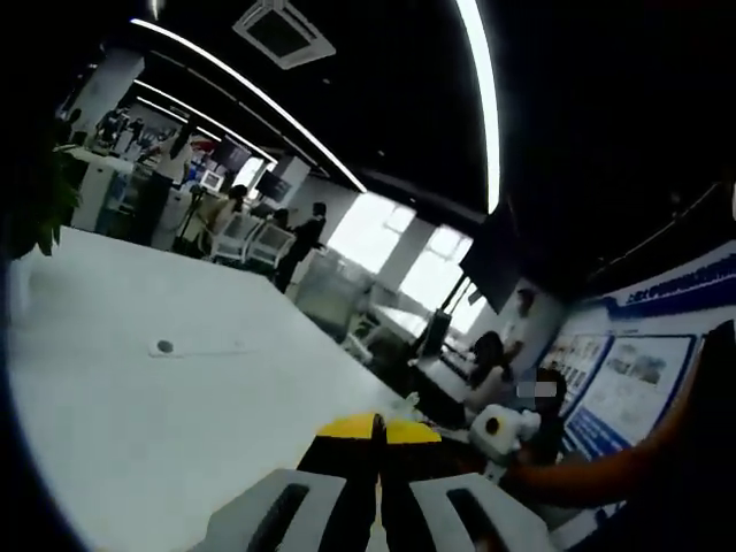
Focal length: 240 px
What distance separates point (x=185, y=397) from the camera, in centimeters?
31
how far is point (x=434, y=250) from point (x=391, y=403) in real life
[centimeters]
438
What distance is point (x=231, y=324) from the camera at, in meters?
0.63
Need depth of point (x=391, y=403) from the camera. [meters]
0.78
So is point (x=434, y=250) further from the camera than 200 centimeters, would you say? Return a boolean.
True
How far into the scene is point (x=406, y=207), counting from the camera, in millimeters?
5147
